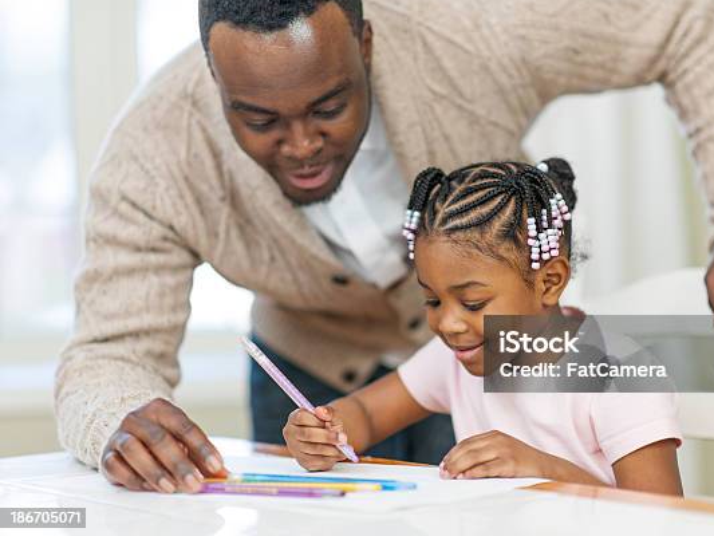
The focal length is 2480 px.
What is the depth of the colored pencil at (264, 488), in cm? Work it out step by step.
Edges: (203, 487), (344, 493)
Actual size parallel to the image plane ≈ 12.0 cm
Size in pixels = √((344 − 203)² + (493 − 487)²) = 141 px
Depth = focal length × actual size / size in pixels = 2480 × 12.0 / 141 = 211.1 cm
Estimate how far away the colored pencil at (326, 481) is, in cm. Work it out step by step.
Edges: (232, 477), (416, 486)
Actual size parallel to the image plane ≈ 15.9 cm
Size in pixels = √((416 − 232)² + (486 − 477)²) = 184 px
Depth = focal length × actual size / size in pixels = 2480 × 15.9 / 184 = 214.3 cm
